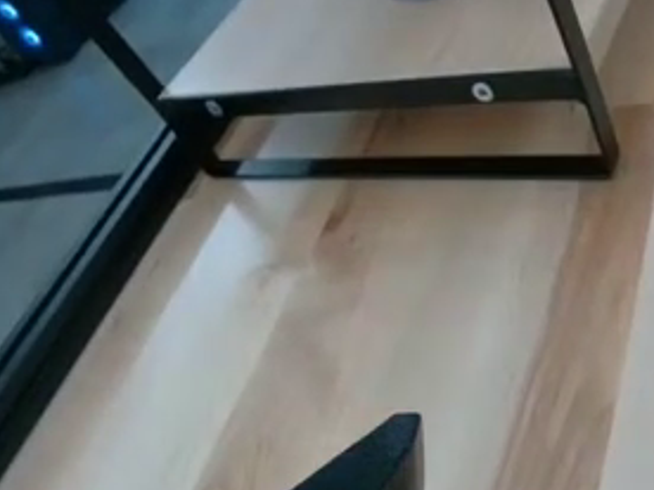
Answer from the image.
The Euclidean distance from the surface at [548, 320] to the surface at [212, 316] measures 13.8 cm.
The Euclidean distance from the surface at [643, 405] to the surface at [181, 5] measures 305.3 cm.
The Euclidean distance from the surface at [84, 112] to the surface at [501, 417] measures 279.2 cm.
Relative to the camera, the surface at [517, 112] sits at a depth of 30.1 cm.
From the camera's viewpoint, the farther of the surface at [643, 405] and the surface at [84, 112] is the surface at [84, 112].
